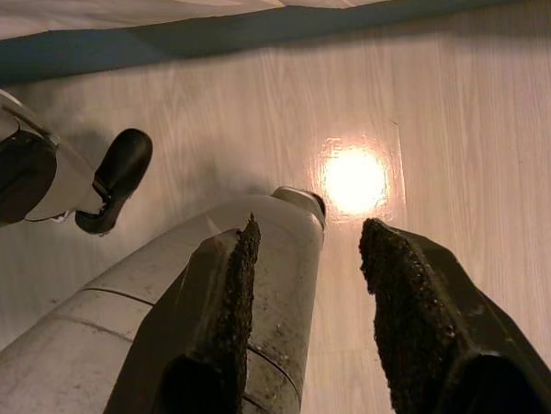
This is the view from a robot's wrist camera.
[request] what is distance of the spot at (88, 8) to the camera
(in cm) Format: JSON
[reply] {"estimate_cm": 35.7}
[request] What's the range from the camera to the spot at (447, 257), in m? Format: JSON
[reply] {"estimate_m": 0.077}
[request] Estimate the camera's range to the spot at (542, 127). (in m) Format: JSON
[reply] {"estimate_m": 0.594}
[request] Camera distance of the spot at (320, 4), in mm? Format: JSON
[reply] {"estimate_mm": 398}
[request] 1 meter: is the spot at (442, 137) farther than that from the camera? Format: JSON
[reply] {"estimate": false}
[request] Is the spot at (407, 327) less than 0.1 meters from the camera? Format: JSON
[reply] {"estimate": true}
